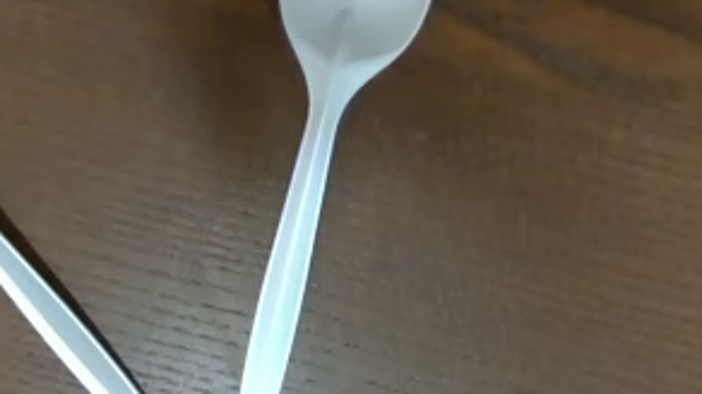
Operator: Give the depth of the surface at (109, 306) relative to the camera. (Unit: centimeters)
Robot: 21.1
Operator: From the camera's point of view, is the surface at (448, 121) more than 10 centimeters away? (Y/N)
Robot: Y.
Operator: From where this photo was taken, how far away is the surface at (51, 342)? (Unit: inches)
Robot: 8.3
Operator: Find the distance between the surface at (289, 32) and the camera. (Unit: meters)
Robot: 0.198
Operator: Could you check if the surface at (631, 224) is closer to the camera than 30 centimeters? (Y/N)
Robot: Y.
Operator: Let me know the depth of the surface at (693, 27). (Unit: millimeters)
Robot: 206
